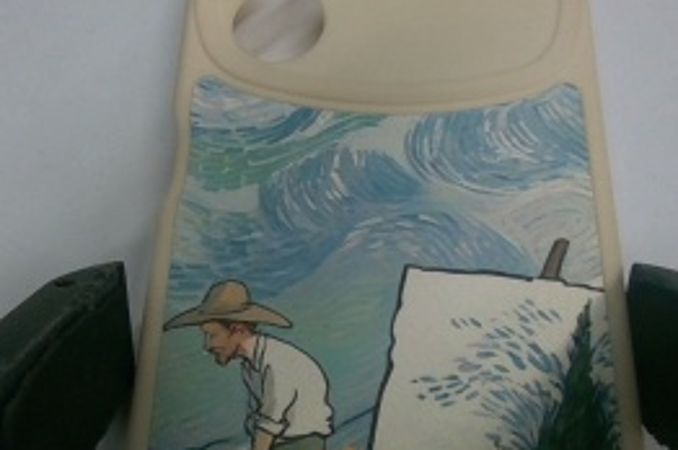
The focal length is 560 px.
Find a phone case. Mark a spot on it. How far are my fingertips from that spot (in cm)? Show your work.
Where the fingertips would meet: at (371, 291), depth ≈ 11.4 cm
Phone case: at (386, 417), depth ≈ 7.9 cm
Forward = object depth - fingertip depth = 7.9 - 11.4 = -3.5 cm
Right of the fingertips ≈ -0.1 cm
Down from the fingertips ≈ 1.6 cm
Total distance = √(forward² + right² + down²) = √((-3.5)² + (-0.1)² + 1.6²) = 3.8 cm
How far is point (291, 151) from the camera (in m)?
0.09
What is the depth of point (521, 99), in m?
0.10
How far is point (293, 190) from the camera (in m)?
0.09
